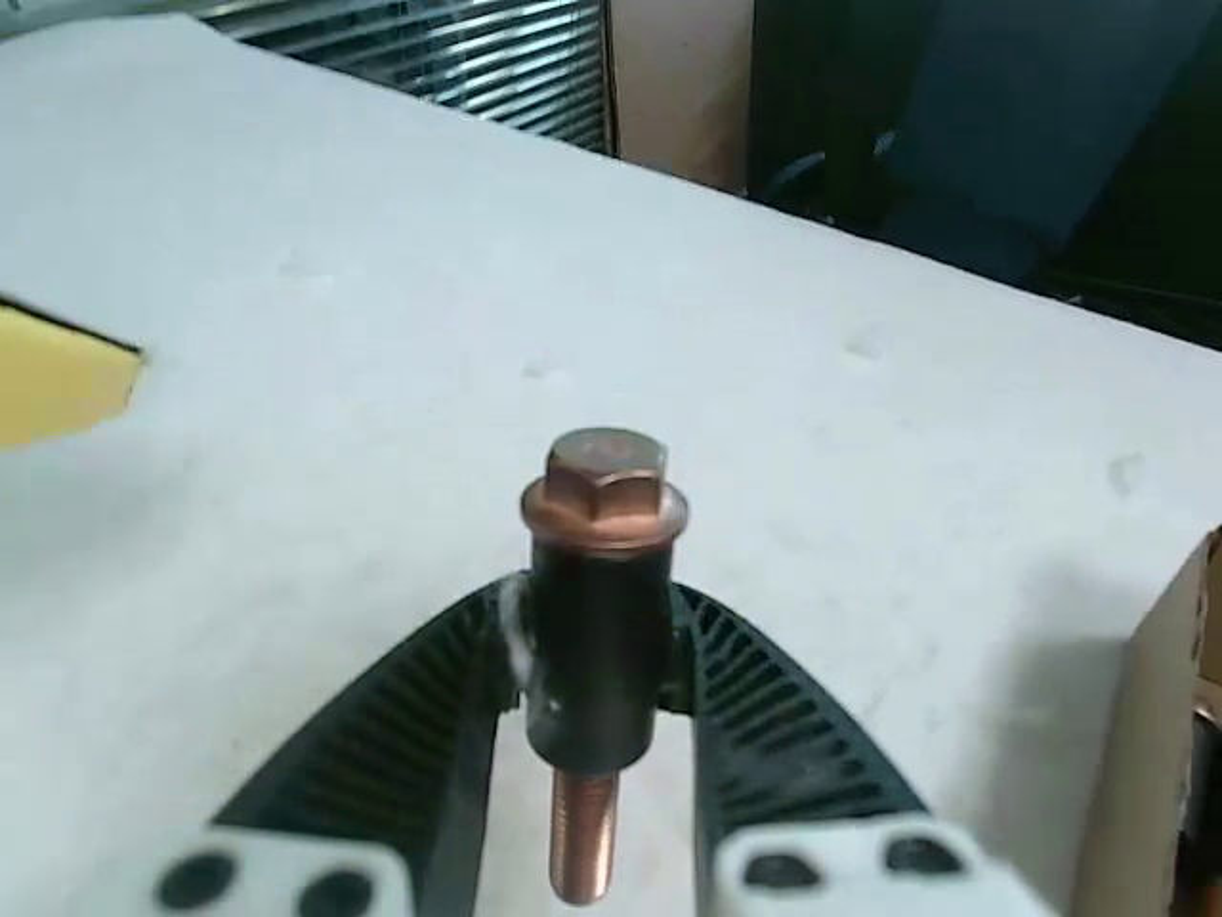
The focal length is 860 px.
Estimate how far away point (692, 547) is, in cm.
27.9
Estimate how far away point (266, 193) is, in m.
0.453
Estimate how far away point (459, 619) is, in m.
0.121
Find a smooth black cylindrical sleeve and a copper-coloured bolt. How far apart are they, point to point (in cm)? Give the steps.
Smooth black cylindrical sleeve: at (598, 639), depth ~ 11.5 cm
Copper-coloured bolt: at (602, 488), depth ~ 10.6 cm
Offset across the image ~ 2.0 cm
Depth offset = 11.5 - 10.6 = 0.9 cm
Total distance = sqrt(offset across the image**2 + depth offset**2) = sqrt(2.0**2 + 0.9**2) = 2.2 cm
